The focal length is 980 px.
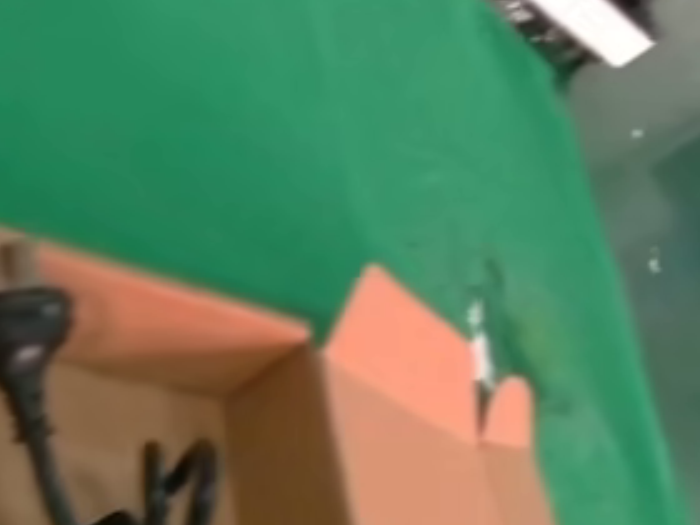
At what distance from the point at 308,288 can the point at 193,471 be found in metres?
0.177

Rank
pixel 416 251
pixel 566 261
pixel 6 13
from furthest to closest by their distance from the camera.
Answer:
pixel 566 261
pixel 416 251
pixel 6 13

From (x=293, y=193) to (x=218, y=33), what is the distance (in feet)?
0.326

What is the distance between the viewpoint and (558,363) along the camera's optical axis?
627 mm

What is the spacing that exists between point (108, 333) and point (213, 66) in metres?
0.214

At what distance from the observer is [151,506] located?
11.65 inches

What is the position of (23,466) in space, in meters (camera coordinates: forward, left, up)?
(0.315, 0.104, -0.065)

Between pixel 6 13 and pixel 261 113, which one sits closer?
pixel 6 13

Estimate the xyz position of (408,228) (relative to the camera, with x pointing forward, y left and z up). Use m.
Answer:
(0.574, -0.034, 0.020)

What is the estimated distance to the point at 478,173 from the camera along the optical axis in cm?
68.0

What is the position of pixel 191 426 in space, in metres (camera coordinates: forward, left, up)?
(0.375, 0.060, -0.062)

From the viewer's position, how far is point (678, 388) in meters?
2.890

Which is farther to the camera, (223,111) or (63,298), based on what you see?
(223,111)

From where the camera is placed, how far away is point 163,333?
343mm

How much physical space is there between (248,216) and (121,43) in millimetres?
101

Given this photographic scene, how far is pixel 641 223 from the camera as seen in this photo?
10.837ft

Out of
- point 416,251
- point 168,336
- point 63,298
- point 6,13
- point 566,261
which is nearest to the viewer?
point 63,298

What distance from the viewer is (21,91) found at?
398 millimetres

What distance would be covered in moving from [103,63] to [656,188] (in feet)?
11.269

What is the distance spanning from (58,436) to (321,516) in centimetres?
9.4

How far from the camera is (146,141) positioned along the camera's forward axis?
0.440m

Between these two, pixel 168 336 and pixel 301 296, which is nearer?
pixel 168 336

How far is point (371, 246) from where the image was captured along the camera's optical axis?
0.536m
